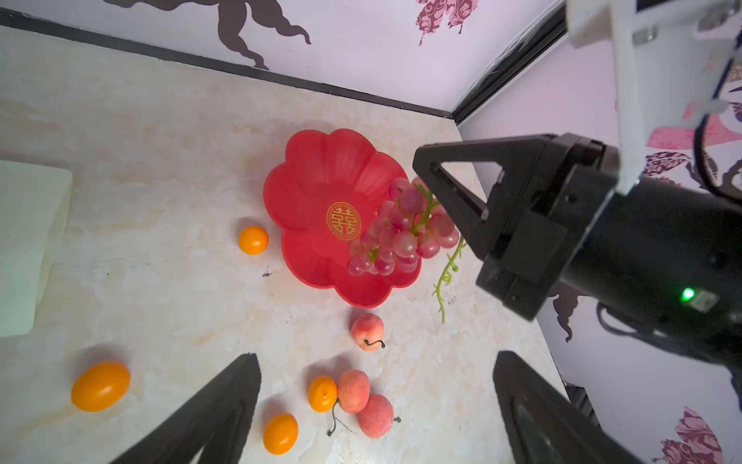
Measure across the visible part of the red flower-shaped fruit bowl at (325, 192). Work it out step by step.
True size ≈ 23.3 cm
Edge pixels: (325, 134), (355, 306)
Apparent size = √((355 - 325)² + (306 - 134)²) = 175 px
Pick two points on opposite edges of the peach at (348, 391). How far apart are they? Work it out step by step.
True size ≈ 3.7 cm
Edge pixels: (337, 391), (369, 391)
Apparent size = 369 - 337 = 32 px
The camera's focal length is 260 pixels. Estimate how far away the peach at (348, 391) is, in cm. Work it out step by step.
Distance from the camera = focal length · true size / apparent size = 260 · 3.7 / 32 = 30.1 cm
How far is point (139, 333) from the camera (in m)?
0.240
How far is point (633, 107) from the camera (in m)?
0.096
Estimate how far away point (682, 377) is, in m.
0.491
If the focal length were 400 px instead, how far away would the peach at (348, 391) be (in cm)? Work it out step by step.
Distance from the camera = focal length · true size / apparent size = 400 · 3.7 / 32 = 46.2 cm
